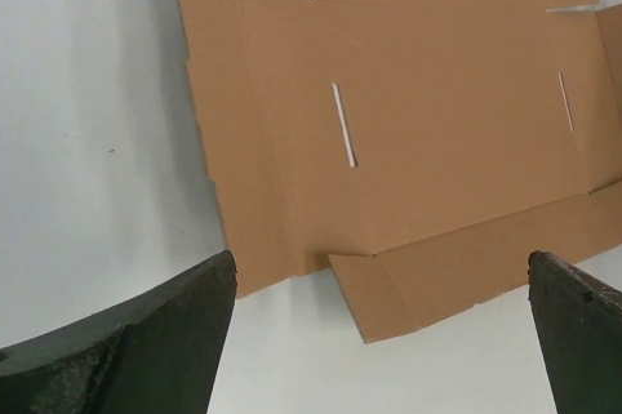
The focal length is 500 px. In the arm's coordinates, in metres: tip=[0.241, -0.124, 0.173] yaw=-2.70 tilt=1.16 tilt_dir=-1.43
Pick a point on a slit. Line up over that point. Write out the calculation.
Slit: at (336, 87)
Going straight down, the gripper lands at: (221, 274)
Error right in the picture ≈ 0.068 m
Error up in the picture ≈ 0.124 m
Picture right, in the arm's axes = (cos(yaw), sin(yaw)) = (cos(-2.70), sin(-2.70)) = (-0.904, -0.427)
Picture up, in the arm's axes = (-sin(yaw), cos(yaw)) = (0.427, -0.904)
Move = error right × picture right + error up × picture up = 0.068 × (-0.904, -0.427) + 0.124 × (0.427, -0.904) = (-0.009, -0.141) m
New position = tip + move = (0.241, -0.124) + (-0.009, -0.141) = (0.232, -0.265) m
Distance to move = √((-0.009)² + (-0.141)²) = 0.141 m
Lined up to begin with (within 0.02 m)? 0.141 ≥ 0.02, so no
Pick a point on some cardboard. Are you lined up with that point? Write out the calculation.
Cardboard: at (416, 125)
Going straight down, the gripper lands at: (221, 274)
Error right in the picture ≈ 0.136 m
Error up in the picture ≈ 0.109 m
Picture right, in the arm's axes = (cos(yaw), sin(yaw)) = (cos(-2.70), sin(-2.70)) = (-0.904, -0.427)
Picture up, in the arm's axes = (-sin(yaw), cos(yaw)) = (0.427, -0.904)
Move = error right × picture right + error up × picture up = 0.136 × (-0.904, -0.427) + 0.109 × (0.427, -0.904) = (-0.076, -0.157) m
New position = tip + move = (0.241, -0.124) + (-0.076, -0.157) = (0.165, -0.281) m
Distance to move = √((-0.076)² + (-0.157)²) = 0.174 m
Lined up (within 0.02 m)? 0.174 ≥ 0.02, so no
